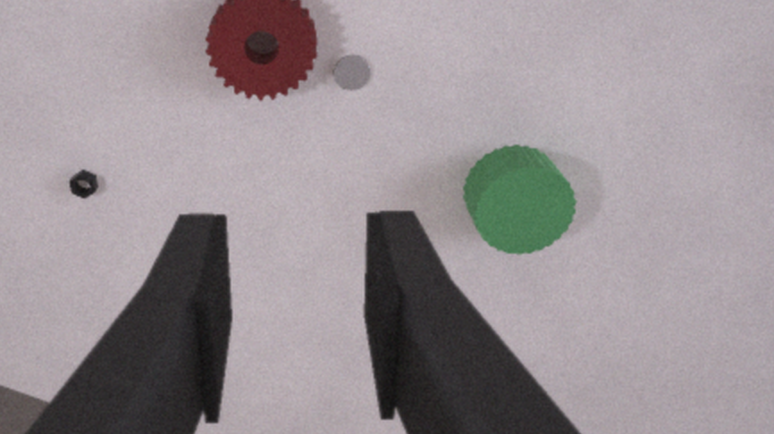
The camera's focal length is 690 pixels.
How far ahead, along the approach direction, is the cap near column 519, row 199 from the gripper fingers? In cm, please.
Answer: 21.1 centimeters
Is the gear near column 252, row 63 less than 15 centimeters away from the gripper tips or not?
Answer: nope
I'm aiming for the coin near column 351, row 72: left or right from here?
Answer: right
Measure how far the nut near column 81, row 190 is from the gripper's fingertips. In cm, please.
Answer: 27.9 centimeters
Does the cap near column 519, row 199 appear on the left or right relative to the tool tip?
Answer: right
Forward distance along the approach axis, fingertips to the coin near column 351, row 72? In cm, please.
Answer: 23.3 centimeters
